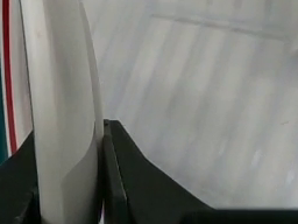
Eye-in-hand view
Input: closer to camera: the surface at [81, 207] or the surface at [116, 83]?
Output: The surface at [81, 207].
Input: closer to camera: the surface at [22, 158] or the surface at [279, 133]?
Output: The surface at [22, 158].
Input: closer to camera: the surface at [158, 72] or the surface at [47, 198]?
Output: The surface at [47, 198].
